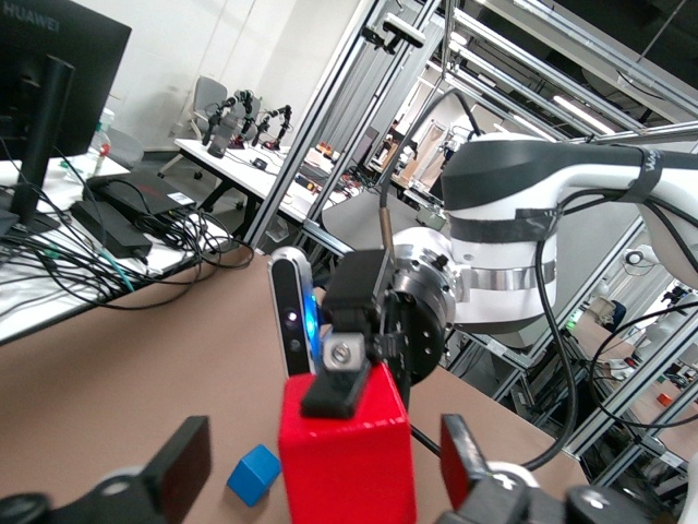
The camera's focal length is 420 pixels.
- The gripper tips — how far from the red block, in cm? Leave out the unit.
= 3.2
